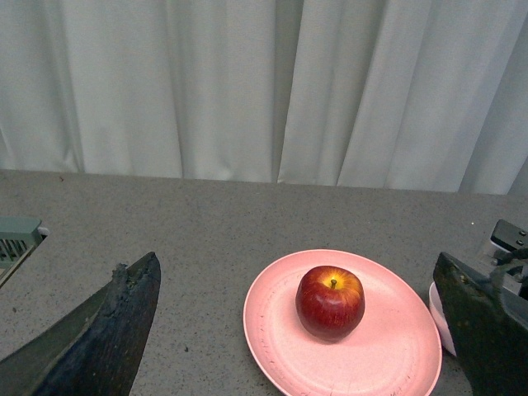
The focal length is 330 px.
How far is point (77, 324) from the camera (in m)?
0.07
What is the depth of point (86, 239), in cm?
52.8
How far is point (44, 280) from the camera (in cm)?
45.4
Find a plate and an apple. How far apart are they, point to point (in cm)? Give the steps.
Plate: at (370, 362), depth ≈ 36.9 cm
Apple: at (330, 300), depth ≈ 35.0 cm
Difference in the image plane ≈ 9.1 cm
Depth difference = 36.9 - 35.0 = 1.9 cm
Straight-line distance = √(difference in the image plane² + depth difference²) = √(9.1² + 1.9²) = 9.3 cm
